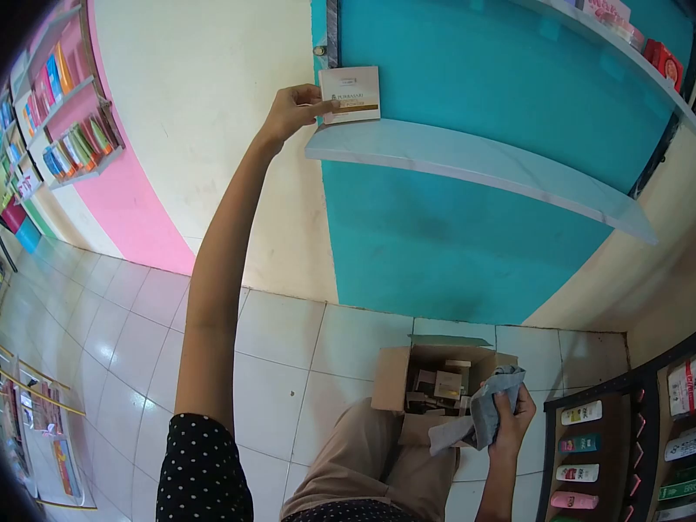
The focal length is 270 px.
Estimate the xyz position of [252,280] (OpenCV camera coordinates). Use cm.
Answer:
(-33.6, 6.7, 89.6)

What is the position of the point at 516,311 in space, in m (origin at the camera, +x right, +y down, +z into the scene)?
(0.549, 0.163, 0.743)

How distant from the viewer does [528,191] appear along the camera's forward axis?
0.28 m

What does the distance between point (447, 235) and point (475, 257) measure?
0.349 ft

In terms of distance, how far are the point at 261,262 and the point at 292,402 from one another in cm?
43.6

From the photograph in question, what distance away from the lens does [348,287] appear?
0.80 m

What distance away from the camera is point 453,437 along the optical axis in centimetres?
30.3

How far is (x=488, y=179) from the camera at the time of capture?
0.29m

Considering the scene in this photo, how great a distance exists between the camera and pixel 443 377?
0.67m

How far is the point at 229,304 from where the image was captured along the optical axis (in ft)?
0.83

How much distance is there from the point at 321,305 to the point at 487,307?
1.819 ft

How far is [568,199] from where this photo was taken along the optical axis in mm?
268

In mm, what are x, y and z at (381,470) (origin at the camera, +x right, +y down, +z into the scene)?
(64, 476, 470)

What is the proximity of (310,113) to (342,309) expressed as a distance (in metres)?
0.69

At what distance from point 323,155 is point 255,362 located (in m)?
0.71

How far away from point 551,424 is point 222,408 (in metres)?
0.95

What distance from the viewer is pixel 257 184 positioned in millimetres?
284

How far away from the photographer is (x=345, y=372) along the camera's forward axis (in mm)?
774
